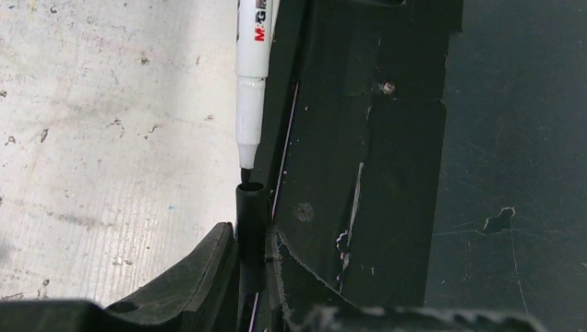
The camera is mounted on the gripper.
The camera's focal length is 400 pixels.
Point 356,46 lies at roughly 36.0 cm from the camera.
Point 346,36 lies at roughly 36.0 cm from the camera.
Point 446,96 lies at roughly 36.8 cm from the camera.
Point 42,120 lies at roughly 29.1 cm from the camera.
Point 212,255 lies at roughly 10.4 cm from the camera.
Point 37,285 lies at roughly 26.8 cm from the camera.
